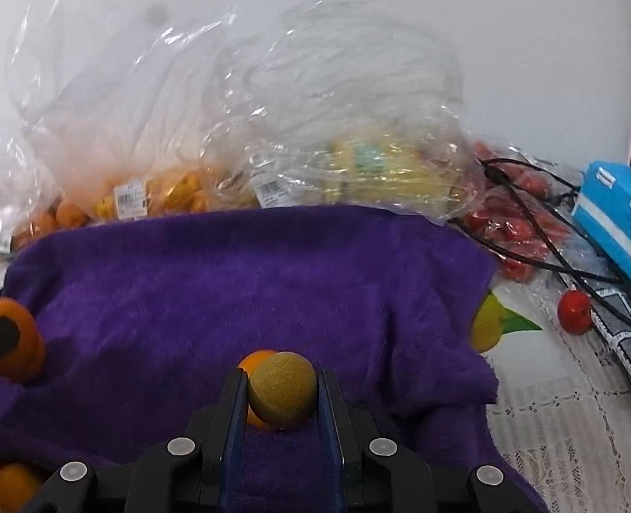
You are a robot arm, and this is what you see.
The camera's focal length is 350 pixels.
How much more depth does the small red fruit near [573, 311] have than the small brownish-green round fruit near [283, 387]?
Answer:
0.07 metres.
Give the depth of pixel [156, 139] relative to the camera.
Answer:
0.28 metres.
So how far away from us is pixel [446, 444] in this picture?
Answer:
0.11 metres.
